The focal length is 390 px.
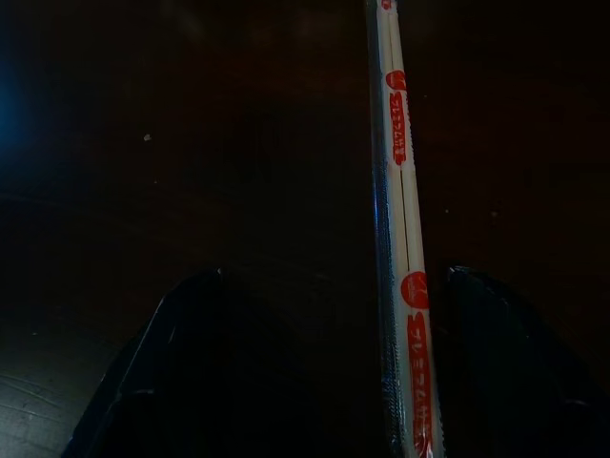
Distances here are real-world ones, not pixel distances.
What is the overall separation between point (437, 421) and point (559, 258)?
60 millimetres

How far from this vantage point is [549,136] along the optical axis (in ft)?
0.42

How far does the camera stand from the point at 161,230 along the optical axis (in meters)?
0.11

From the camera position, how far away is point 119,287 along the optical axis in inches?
4.24

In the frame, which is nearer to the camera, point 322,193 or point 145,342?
point 145,342

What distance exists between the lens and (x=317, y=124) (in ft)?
0.43

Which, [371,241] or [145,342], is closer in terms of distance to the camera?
[145,342]

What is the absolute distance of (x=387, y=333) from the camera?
99 mm

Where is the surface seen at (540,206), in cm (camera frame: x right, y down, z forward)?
(7.3, -0.6, 12.0)

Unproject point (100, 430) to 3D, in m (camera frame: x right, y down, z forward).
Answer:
(-0.032, 0.032, 0.060)

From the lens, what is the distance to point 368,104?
0.411 feet

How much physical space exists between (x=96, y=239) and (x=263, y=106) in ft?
0.23

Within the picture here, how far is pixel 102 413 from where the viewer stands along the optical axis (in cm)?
6.4

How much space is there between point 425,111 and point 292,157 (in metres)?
0.05

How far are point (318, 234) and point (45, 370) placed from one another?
0.08 meters

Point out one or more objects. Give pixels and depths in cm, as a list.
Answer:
- chopsticks (400,239): 10.2 cm

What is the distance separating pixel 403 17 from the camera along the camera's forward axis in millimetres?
150
